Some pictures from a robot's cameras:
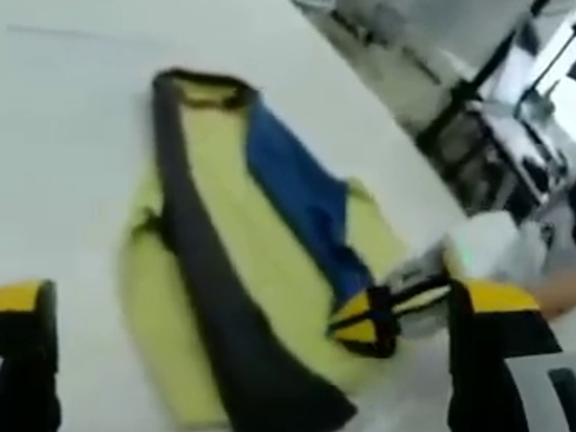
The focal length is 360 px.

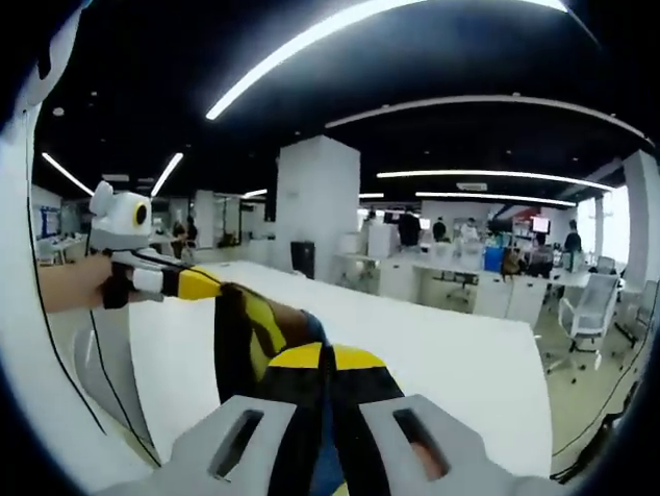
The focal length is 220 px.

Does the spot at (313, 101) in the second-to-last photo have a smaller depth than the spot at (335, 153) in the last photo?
Yes
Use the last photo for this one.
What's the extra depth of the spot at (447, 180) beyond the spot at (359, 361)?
About 5.141m
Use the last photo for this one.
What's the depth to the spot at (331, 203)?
About 3.448m
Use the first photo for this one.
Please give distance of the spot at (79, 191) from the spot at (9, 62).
About 0.203m
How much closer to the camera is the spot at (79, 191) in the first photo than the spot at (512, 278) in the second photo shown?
1.333m
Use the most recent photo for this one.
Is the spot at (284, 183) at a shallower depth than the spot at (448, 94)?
No
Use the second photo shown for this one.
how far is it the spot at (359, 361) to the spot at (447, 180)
About 6.332m
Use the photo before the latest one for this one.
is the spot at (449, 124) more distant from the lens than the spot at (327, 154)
Yes
